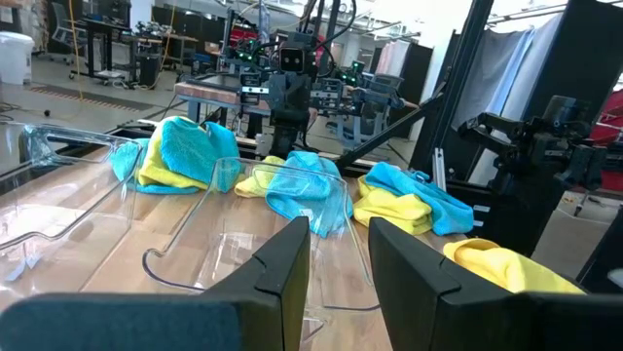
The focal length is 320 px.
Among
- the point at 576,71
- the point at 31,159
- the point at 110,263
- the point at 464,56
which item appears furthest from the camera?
the point at 576,71

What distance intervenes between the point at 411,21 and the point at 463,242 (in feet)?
12.647

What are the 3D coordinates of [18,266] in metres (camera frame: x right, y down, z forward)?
(-0.294, 0.087, 0.310)

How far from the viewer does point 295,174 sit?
1.917 feet

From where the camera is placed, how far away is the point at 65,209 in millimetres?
414

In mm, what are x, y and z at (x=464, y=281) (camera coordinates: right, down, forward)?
(30, 21, 63)

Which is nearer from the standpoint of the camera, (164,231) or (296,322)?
(296,322)

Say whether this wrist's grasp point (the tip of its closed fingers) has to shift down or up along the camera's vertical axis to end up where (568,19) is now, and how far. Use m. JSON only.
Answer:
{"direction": "up", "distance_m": 0.479}

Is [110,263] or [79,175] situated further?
[79,175]

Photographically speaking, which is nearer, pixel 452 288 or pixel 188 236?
pixel 452 288

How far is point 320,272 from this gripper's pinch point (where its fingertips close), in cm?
31.1

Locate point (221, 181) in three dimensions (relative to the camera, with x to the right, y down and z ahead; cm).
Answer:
(-15.9, 0.6, 54.5)

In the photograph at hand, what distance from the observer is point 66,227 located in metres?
0.380

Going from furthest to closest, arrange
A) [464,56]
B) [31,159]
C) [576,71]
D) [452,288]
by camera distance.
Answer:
[576,71] → [464,56] → [31,159] → [452,288]

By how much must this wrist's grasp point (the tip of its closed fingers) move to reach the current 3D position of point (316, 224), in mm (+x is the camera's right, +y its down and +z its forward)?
(-5, 56, 404)

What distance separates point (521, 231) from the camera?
2.605 ft

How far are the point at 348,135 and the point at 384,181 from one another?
8.992 ft

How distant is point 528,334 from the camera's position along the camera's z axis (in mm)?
39

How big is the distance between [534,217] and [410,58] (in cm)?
321.2

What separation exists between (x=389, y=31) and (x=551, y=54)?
10.172 feet

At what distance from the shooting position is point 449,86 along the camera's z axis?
2.285 ft

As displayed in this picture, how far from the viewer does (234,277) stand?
6.6 centimetres

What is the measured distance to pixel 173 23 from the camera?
4095 millimetres

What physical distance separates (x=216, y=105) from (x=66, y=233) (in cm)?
135.7

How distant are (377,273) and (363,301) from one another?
0.301 metres

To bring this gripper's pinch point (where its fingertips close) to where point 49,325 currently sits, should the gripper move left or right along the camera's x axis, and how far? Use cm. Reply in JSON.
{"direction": "left", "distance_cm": 4.0}

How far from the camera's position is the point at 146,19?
4.094 m
